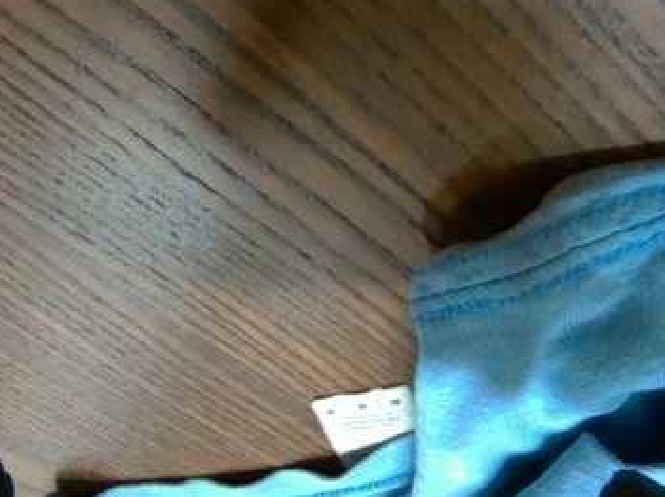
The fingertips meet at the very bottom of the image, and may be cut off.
Operator: how far forward along the approach axis is the small white label at (361, 420) relative to the finger tips
[a] 11.1 cm [b] 3.2 cm [c] 5.9 cm [d] 1.7 cm
Robot: c
Operator: Does the hand's line of travel pass the small white label at (361, 420) at a distance of 2 cm or less?
[a] No [b] Yes
Robot: a
